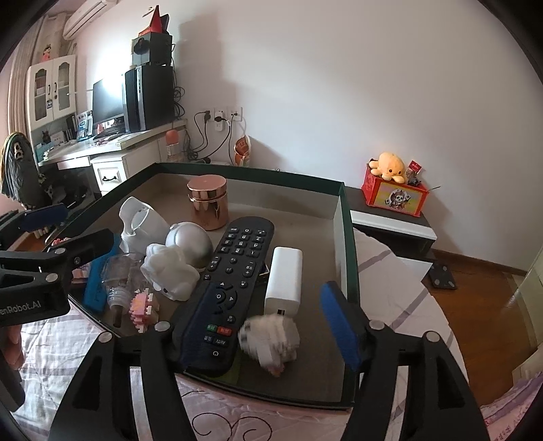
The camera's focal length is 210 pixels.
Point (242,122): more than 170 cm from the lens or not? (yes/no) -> No
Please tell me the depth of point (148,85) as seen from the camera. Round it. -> About 73 cm
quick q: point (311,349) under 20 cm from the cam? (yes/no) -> Yes
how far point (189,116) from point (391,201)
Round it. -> About 124 cm
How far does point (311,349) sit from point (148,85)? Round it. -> About 120 cm
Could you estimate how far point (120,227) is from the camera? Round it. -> About 23 cm
